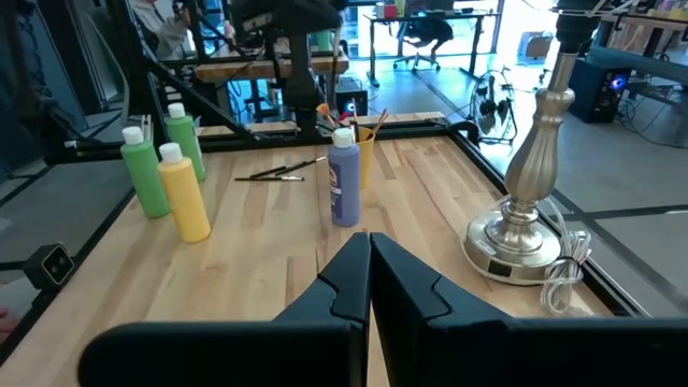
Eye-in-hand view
Estimate the camera's range to the purple bottle at (344, 176). Report lengths in meters. Tell me briefly. The depth of the purple bottle at (344, 176) is 0.546 m.
The purple bottle at (344, 176) width? Report lengths in meters. Tell me briefly. Measured across, the purple bottle at (344, 176) comes to 0.048 m.
Length of the purple bottle at (344, 176) (longest side)? Report lengths in meters. Tell me briefly. A ruler laid along the purple bottle at (344, 176) would read about 0.170 m.
